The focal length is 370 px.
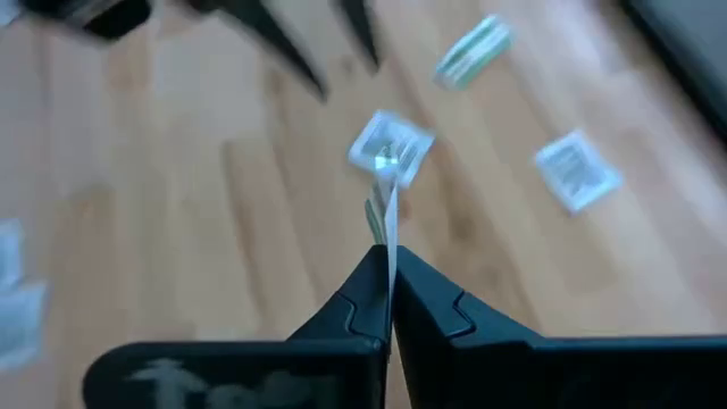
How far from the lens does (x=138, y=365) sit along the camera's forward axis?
33 mm

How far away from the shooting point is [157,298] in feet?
0.866

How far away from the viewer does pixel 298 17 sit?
1.172ft

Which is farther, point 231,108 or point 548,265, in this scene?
point 231,108

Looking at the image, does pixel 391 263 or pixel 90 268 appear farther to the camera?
pixel 90 268

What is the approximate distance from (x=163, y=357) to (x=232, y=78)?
338 mm

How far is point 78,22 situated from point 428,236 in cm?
23.6

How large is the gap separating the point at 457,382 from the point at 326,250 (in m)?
0.224

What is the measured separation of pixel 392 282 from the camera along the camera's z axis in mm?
86

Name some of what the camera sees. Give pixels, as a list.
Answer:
- narrow pale strip packet [389,222]

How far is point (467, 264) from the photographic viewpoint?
0.276m

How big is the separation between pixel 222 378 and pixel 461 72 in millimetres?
346

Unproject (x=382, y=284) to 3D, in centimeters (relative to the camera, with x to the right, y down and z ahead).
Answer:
(0.4, 1.8, 8.0)

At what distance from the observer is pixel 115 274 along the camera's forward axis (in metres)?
0.269

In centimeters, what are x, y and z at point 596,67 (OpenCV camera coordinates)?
(21.9, -12.6, 34.2)

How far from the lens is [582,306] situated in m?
0.266

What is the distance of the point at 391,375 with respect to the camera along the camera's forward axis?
0.816 feet

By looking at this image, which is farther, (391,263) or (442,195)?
(442,195)
